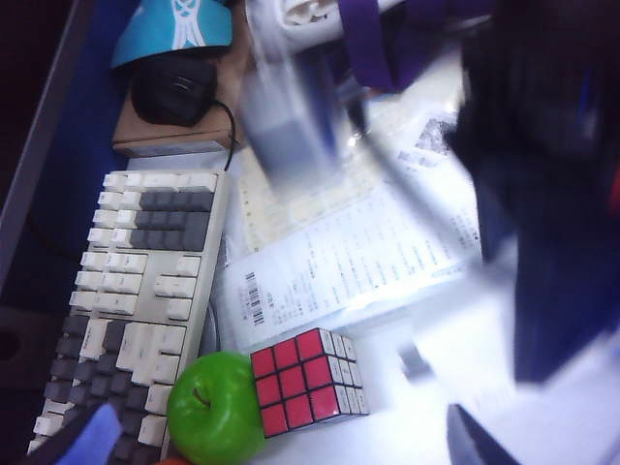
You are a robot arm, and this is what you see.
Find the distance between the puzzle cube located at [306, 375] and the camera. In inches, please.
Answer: The camera is separated from the puzzle cube located at [306, 375] by 12in.
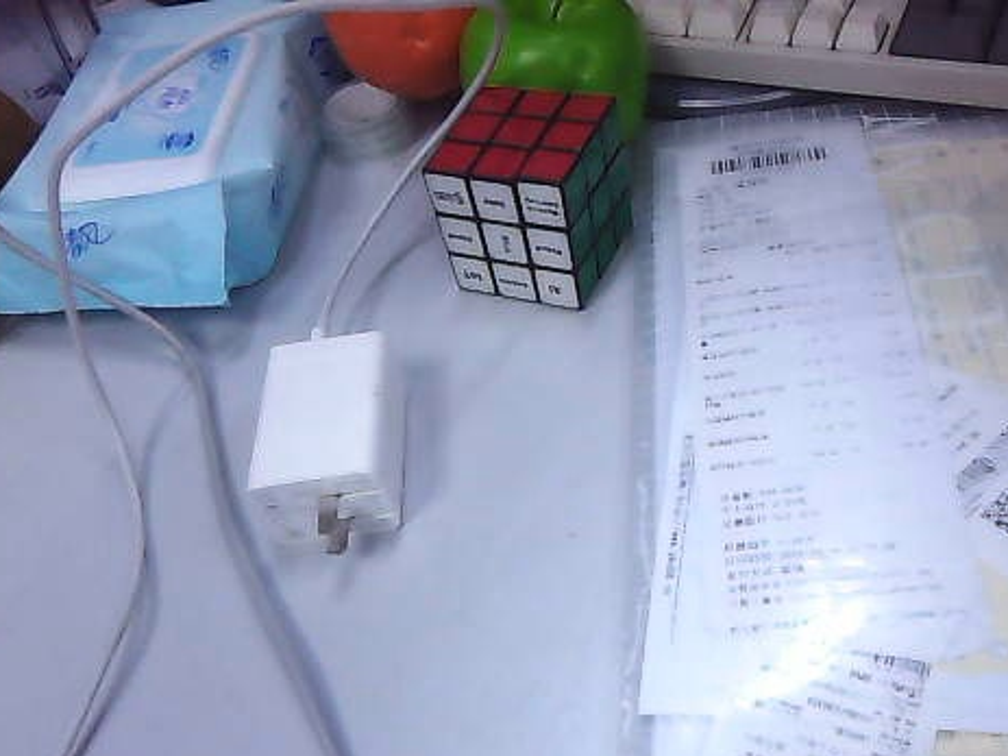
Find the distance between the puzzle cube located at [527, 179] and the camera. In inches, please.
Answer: The camera is separated from the puzzle cube located at [527, 179] by 14in.
